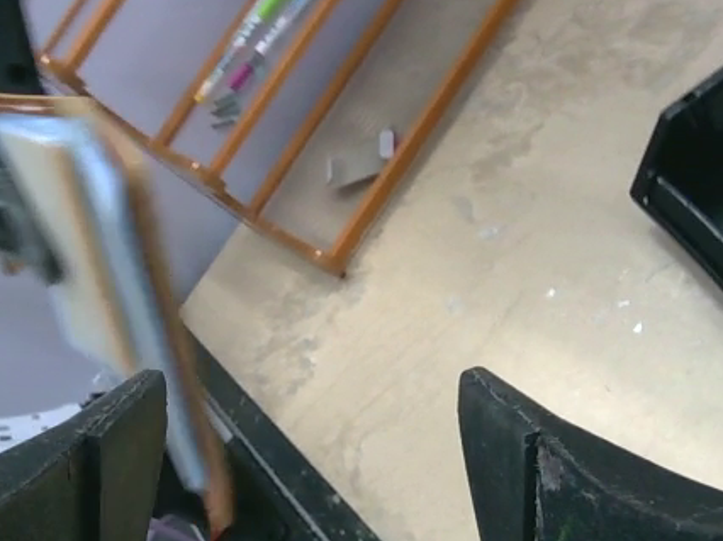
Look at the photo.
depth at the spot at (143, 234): 20.3 cm.
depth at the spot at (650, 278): 47.0 cm.
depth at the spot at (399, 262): 61.7 cm.
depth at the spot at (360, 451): 54.3 cm.
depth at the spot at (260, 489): 57.7 cm.
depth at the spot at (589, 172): 54.2 cm.
